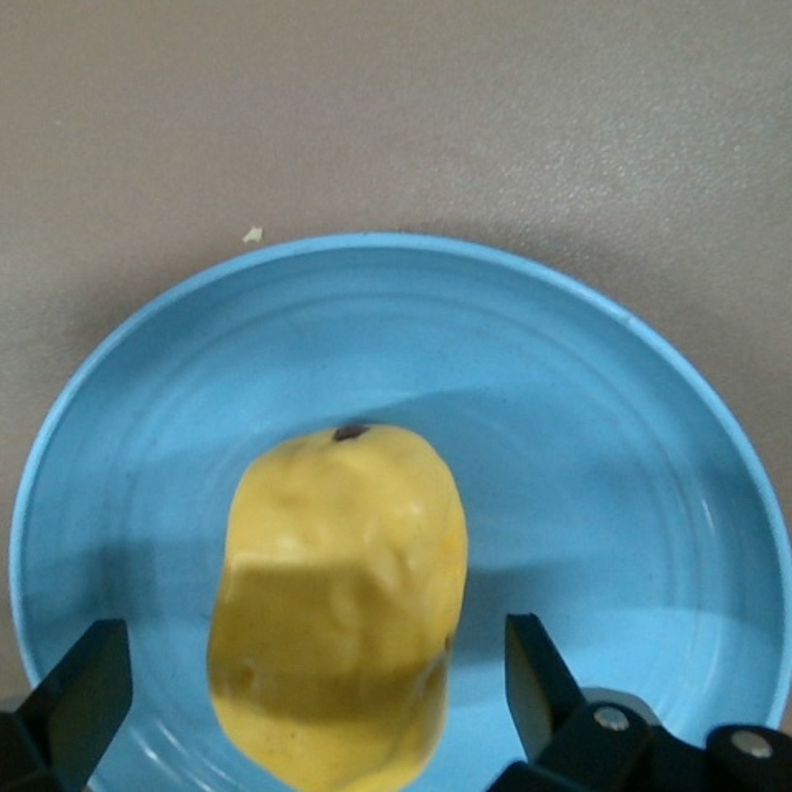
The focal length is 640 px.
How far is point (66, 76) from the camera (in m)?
0.165
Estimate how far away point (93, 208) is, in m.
0.171
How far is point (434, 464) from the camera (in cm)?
14.6
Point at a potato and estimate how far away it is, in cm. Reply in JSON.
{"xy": [342, 598], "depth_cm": 13.3}
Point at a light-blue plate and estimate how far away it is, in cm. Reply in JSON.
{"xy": [606, 447], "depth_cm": 15.7}
